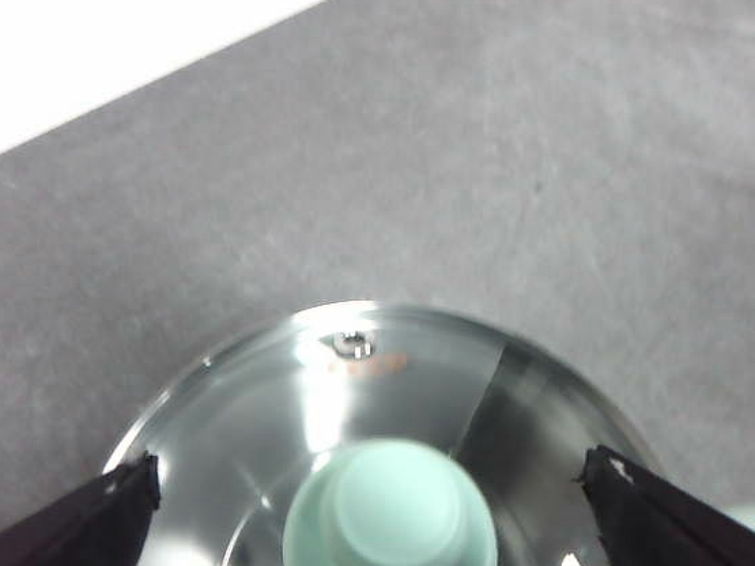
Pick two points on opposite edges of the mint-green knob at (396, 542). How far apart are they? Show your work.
True size: about 4.9 cm
Edge pixels: (283, 542), (495, 542)
Apparent size = 495 - 283 = 212 px
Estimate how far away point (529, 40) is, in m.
0.540
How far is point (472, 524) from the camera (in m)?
0.140
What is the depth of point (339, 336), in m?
0.195
